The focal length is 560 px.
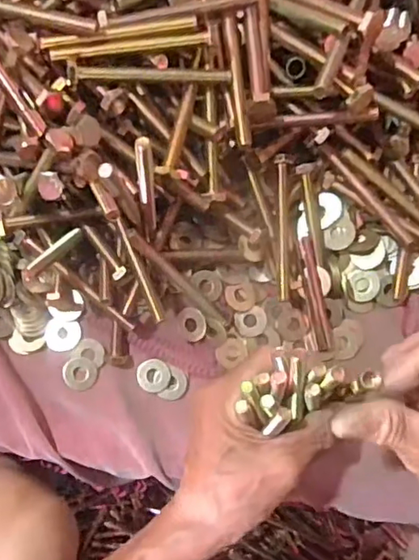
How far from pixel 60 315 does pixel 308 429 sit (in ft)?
0.637

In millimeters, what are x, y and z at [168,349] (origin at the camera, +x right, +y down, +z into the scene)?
(-31, 53, 412)

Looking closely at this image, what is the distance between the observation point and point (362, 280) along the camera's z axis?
1.464ft

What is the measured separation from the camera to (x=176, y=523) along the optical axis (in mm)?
323

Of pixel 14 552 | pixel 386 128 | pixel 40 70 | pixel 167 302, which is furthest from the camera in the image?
pixel 386 128

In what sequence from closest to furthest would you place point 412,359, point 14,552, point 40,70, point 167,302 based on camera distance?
point 412,359, point 14,552, point 40,70, point 167,302

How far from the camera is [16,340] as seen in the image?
400mm

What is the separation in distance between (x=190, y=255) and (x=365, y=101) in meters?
0.148

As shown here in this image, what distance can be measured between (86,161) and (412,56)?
237 mm

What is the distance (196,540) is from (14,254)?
0.239 meters

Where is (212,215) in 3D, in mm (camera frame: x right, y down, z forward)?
(0, -45, 428)

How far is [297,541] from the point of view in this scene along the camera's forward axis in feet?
2.191

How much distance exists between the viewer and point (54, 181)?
358mm

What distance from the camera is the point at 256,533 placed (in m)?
0.692

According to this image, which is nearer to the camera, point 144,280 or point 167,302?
point 144,280

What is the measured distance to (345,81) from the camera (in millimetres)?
393

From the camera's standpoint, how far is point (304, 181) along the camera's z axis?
432 mm

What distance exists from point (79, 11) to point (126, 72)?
5.5cm

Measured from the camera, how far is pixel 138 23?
38.0 centimetres

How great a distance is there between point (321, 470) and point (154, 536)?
14.6 cm

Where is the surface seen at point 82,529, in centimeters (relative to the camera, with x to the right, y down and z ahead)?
(-17.6, 34.7, 72.4)

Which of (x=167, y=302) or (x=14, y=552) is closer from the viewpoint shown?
(x=14, y=552)

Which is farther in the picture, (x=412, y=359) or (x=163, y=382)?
(x=163, y=382)
